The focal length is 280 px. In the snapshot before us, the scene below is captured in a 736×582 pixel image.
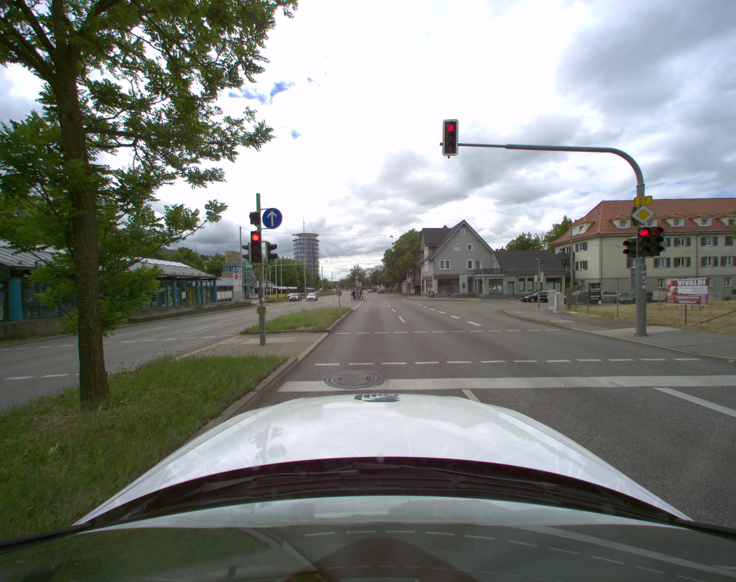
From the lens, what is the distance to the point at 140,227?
3780 millimetres

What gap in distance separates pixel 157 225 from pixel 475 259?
44.3 meters

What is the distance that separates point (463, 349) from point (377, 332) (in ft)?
11.9

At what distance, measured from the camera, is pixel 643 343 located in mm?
7458

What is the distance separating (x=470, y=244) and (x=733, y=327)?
36423mm

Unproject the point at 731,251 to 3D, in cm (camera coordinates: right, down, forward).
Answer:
(5138, -536, 3952)

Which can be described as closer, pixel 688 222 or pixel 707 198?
pixel 688 222

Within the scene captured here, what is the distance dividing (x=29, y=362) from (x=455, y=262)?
43.0 metres

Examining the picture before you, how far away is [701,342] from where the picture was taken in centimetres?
709

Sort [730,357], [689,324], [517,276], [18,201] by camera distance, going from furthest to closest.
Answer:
[517,276] → [689,324] → [730,357] → [18,201]

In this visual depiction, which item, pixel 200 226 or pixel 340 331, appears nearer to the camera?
pixel 200 226

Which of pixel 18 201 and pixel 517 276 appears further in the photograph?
pixel 517 276

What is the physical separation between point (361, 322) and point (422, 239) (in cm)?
3978

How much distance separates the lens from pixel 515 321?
12.8 meters

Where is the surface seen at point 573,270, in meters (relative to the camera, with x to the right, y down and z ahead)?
(28.49, -2.64, 39.12)

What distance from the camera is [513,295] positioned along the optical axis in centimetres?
3986

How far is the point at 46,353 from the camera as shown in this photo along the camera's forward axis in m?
8.33

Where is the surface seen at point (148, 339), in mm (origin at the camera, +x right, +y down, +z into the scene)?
(-8344, 1825, 10211)

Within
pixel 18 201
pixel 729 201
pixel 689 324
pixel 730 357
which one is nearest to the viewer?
pixel 18 201

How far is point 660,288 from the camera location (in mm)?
9921

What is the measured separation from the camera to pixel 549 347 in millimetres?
7050

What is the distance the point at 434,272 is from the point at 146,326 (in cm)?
3632

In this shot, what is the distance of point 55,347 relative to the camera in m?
9.45
